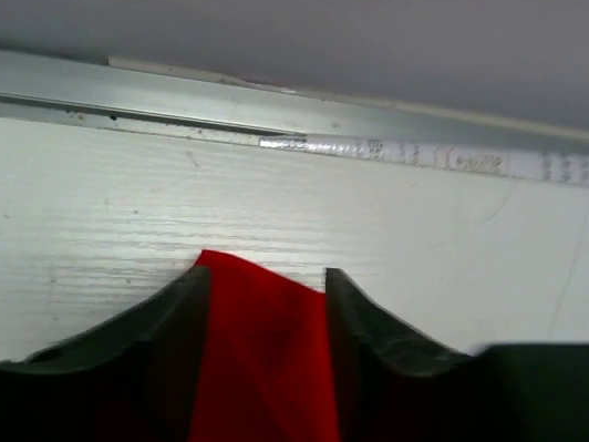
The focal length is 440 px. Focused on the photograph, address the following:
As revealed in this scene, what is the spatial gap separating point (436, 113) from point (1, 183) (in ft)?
0.663

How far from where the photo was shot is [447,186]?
20.6cm

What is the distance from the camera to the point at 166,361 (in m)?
0.093

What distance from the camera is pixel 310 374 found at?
0.165 metres

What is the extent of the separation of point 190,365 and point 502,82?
0.181 m

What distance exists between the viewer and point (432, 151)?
21.9 centimetres

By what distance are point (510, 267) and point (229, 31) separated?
0.164 metres

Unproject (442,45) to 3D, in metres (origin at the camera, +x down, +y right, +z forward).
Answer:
(-0.070, 0.059, 0.175)

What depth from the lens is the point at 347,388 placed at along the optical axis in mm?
92

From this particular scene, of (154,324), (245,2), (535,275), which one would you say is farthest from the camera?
(535,275)

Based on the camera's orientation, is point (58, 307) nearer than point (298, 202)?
Yes

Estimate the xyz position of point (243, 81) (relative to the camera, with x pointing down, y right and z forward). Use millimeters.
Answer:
(-67, -25, 208)

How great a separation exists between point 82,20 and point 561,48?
188 mm

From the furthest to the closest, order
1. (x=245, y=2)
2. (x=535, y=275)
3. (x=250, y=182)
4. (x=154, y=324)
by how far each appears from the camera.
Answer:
(x=535, y=275) > (x=250, y=182) > (x=245, y=2) > (x=154, y=324)

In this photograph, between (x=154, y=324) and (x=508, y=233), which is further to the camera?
(x=508, y=233)

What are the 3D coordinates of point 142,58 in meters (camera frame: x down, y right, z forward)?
(-0.073, -0.068, 0.192)

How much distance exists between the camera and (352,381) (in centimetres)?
8.5

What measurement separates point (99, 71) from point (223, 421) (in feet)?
0.508

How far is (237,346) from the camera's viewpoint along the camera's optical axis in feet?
0.521

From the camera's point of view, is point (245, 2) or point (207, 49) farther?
point (207, 49)

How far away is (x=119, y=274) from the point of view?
0.162 m

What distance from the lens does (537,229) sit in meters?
0.215

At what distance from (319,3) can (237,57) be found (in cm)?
5.1
